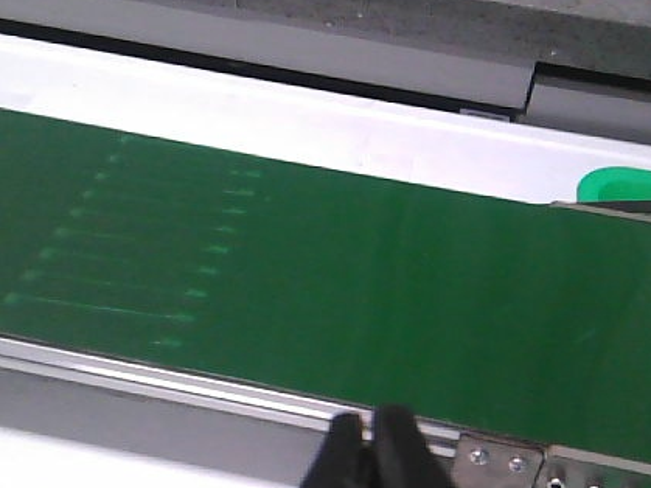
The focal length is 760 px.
**In terms of depth, which comes first from the camera: pixel [314, 423] or pixel [619, 148]?**
pixel [314, 423]

**Distance from pixel [619, 148] to pixel [539, 428]?**
32.2 cm

**Depth estimate for pixel [566, 246], please.**
37.3 cm

